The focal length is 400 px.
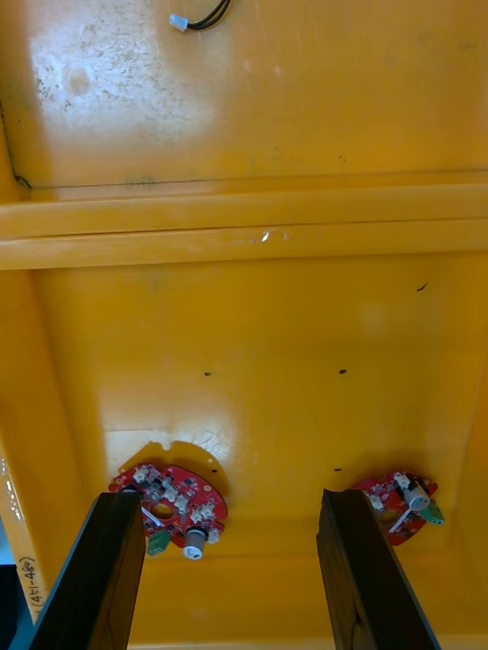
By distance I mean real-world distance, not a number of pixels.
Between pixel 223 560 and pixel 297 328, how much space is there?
220 mm

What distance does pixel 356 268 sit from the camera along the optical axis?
0.25 metres

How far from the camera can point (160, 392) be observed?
285 mm

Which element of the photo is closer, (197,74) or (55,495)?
(197,74)

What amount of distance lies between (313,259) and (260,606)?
0.27 m

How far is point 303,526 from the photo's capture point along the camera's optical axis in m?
0.33

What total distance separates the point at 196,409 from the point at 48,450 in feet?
0.34

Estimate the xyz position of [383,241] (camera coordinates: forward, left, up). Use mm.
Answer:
(184, -69, 34)

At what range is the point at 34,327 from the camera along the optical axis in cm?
25.7

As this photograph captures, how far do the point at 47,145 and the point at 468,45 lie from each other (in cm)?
24.0

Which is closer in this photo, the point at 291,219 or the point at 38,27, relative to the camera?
the point at 291,219

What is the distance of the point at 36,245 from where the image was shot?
18.5 centimetres

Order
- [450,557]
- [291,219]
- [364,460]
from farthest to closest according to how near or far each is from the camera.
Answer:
[450,557] > [364,460] > [291,219]

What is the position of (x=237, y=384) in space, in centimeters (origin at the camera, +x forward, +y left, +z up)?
(28.3, -0.2, -4.9)

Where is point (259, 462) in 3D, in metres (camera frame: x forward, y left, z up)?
(0.306, -0.020, -0.113)

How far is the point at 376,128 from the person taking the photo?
22.7cm

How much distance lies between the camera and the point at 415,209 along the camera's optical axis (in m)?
0.18

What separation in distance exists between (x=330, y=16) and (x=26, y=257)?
0.653 ft

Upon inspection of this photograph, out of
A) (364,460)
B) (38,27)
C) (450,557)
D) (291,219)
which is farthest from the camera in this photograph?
(450,557)

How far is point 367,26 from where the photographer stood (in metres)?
0.21

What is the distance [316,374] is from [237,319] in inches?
2.72

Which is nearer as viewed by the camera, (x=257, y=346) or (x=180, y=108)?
(x=180, y=108)

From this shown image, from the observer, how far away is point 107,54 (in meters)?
0.21
